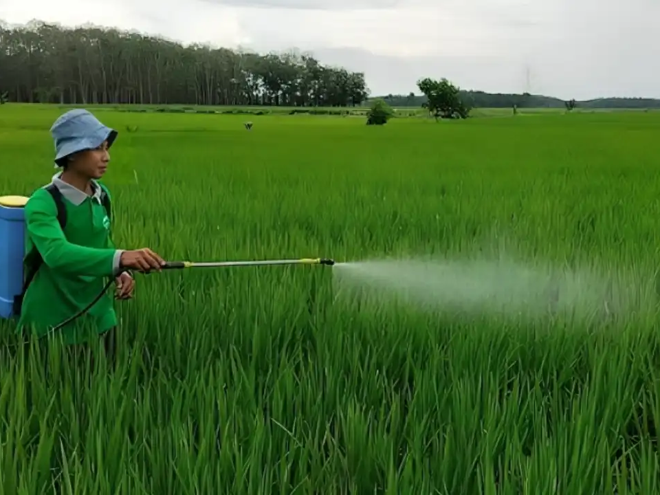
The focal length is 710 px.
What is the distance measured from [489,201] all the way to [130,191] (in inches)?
116

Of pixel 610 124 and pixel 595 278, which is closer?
pixel 595 278

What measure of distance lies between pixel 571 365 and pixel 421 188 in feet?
14.5

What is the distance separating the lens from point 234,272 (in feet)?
9.93

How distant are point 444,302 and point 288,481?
138 centimetres

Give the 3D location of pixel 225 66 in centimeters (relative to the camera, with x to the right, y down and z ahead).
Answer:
(-566, -979, 3868)

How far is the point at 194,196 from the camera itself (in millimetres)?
5466

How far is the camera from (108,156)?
2.06 m

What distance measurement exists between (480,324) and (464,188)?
162 inches

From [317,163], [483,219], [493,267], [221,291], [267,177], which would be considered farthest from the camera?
[317,163]

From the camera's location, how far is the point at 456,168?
8.43 metres

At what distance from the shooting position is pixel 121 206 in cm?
515

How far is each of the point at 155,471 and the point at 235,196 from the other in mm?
4375

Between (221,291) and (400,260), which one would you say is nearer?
(221,291)

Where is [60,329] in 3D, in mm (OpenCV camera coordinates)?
(-794, 242, 2115)

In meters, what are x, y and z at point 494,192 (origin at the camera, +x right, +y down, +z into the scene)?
(1.38, -0.46, 5.95)

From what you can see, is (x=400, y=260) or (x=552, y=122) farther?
(x=552, y=122)

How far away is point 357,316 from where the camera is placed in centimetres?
239

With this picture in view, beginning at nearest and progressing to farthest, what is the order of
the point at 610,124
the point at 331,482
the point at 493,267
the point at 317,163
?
the point at 331,482
the point at 493,267
the point at 317,163
the point at 610,124

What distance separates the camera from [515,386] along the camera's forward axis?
1.66 m

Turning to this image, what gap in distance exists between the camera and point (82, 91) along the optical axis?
1067 inches

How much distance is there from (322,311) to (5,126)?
55.4 feet

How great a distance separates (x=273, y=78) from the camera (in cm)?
4480
